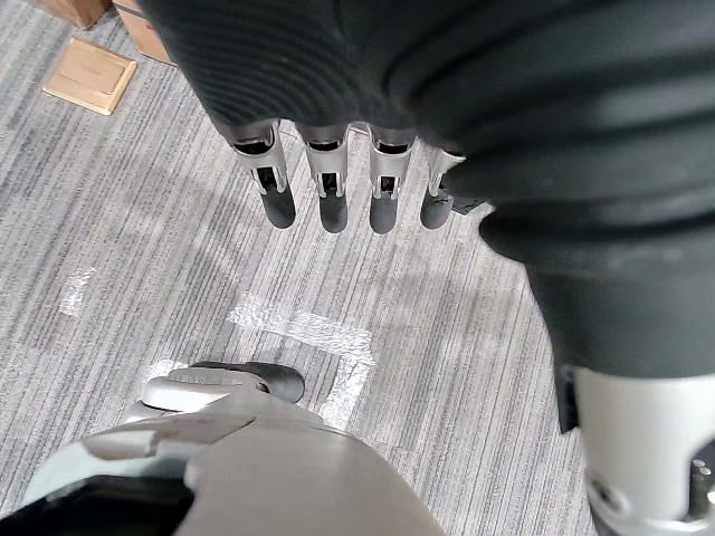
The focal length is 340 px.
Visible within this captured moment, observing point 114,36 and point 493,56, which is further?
point 114,36

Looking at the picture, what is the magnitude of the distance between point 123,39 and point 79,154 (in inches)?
8.14

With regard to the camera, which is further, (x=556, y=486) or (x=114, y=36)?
(x=556, y=486)

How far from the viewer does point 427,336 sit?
24.08 inches

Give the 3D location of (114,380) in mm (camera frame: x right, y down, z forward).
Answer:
(-378, 151, 506)

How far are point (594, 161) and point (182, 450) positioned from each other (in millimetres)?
133

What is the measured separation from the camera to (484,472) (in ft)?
2.02

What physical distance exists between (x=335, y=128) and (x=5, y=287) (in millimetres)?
639

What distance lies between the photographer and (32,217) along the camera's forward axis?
502mm

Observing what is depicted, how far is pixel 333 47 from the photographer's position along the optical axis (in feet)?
0.21

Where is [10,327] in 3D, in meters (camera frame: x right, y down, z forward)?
(-0.515, 0.070, 0.484)

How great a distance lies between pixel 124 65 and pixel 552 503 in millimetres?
1075

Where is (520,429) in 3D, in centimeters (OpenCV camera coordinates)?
(28.7, 28.3, 64.1)

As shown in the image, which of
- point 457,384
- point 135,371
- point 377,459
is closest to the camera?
point 377,459

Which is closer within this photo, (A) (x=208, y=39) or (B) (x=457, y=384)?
(A) (x=208, y=39)

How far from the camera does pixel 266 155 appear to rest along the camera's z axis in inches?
5.01

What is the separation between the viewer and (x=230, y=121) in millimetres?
98

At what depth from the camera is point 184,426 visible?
0.13m

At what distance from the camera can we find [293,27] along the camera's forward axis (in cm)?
6.3

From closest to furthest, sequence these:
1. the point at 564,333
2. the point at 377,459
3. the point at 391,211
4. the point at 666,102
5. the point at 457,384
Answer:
the point at 666,102, the point at 564,333, the point at 377,459, the point at 391,211, the point at 457,384

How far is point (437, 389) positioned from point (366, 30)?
2.012 feet

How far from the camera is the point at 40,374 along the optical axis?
1.599 ft

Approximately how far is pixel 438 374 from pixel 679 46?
610 mm
